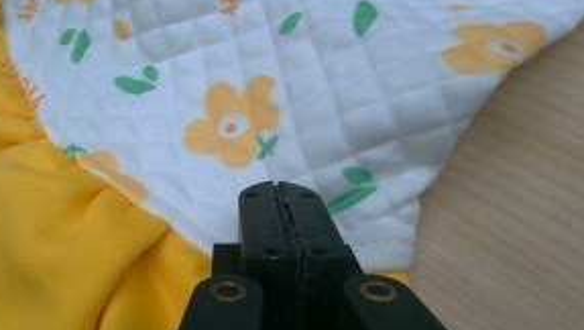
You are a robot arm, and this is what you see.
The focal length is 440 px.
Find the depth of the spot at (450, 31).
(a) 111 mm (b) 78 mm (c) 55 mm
(a) 111 mm
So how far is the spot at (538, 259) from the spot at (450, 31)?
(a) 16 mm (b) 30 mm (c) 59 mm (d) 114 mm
(c) 59 mm
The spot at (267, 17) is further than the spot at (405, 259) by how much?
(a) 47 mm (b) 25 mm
(b) 25 mm
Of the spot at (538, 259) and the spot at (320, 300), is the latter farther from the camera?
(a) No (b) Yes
(a) No
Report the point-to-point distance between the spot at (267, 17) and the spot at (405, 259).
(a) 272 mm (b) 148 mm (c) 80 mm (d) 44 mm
(c) 80 mm
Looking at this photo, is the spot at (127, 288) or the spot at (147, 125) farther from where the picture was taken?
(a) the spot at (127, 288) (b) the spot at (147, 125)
(b) the spot at (147, 125)
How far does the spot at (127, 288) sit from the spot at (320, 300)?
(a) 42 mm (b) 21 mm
(a) 42 mm
